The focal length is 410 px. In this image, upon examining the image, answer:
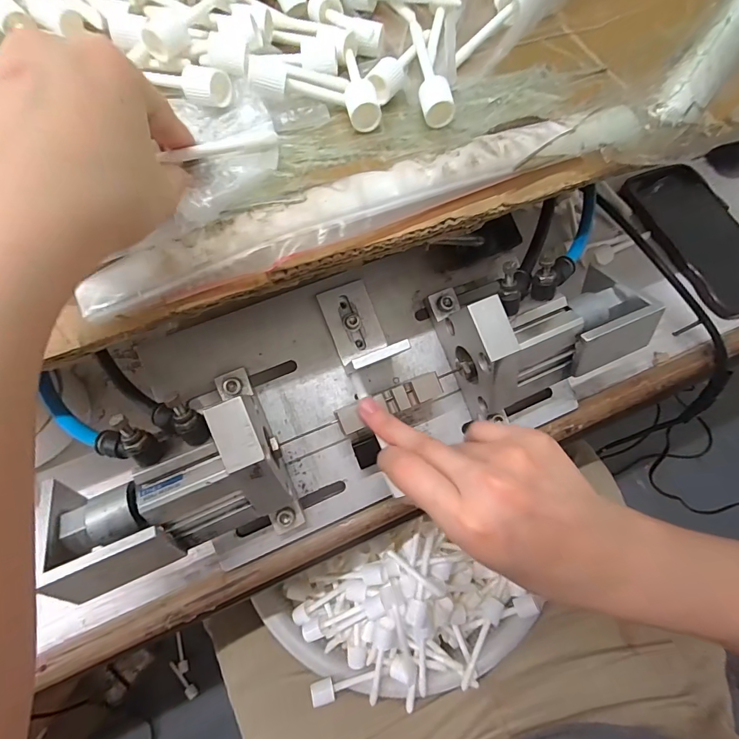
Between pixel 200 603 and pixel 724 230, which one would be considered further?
pixel 724 230

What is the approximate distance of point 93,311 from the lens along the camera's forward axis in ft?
0.610

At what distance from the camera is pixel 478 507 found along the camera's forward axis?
191mm

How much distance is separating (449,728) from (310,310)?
1.246 ft

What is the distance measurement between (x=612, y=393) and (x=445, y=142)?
23.0 centimetres

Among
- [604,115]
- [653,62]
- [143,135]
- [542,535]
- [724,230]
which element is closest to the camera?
[143,135]

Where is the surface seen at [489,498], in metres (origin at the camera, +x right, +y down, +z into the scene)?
(0.056, 0.060, 0.192)

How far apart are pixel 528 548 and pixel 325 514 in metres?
0.141

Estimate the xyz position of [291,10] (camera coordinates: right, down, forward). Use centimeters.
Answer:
(-5.3, -24.5, 27.2)

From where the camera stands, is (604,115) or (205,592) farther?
(205,592)

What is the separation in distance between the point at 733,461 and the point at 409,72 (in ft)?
4.618

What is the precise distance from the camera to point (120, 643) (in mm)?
265

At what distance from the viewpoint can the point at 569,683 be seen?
0.350 meters

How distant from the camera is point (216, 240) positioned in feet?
0.629

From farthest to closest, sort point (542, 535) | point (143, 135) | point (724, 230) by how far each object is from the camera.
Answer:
point (724, 230) > point (542, 535) > point (143, 135)

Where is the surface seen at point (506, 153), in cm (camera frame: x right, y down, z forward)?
(7.2, -11.3, 20.9)

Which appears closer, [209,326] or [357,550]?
[209,326]

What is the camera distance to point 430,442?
22.5cm

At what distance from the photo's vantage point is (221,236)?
0.193 meters

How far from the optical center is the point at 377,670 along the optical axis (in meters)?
0.392

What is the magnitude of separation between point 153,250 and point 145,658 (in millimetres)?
977

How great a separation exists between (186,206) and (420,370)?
18.2 centimetres

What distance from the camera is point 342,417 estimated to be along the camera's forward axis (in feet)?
0.843
